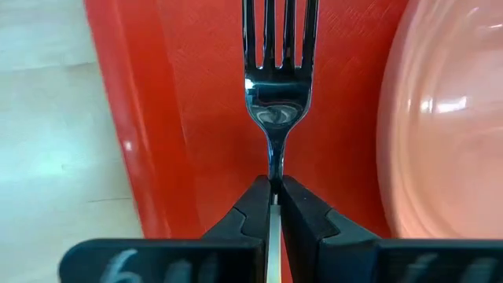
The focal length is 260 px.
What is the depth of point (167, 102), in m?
0.107
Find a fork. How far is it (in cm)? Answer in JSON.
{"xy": [278, 86], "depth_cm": 9.5}
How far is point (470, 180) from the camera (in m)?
0.150
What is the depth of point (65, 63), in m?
0.101
